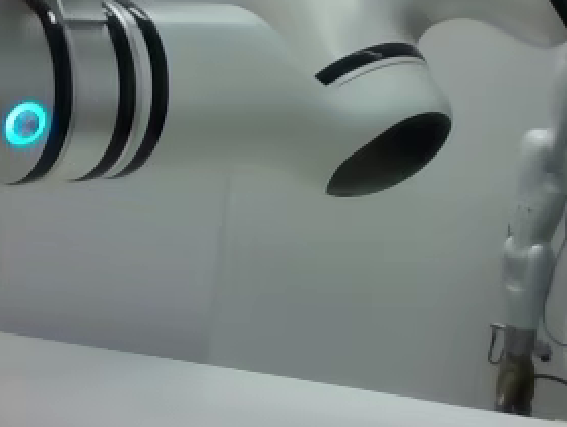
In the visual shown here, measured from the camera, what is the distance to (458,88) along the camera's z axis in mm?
2596

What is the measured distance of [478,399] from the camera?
2.666 meters

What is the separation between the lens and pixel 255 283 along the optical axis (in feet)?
8.642

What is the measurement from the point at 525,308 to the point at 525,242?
0.384ft

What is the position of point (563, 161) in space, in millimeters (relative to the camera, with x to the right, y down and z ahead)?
(481, -92, 2224)

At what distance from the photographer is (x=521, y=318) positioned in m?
2.314

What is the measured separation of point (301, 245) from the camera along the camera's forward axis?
2.625 meters

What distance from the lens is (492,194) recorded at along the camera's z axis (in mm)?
2617

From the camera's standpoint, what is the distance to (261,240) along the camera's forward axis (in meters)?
2.623

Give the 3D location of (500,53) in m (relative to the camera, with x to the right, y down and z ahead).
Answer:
(0.440, -0.327, 2.590)

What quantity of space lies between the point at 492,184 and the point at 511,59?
0.256 meters

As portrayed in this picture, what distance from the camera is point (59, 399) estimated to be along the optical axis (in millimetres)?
667

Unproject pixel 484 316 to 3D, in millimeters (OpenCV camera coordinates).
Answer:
(411, 211, 2643)

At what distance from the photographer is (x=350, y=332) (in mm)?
2648
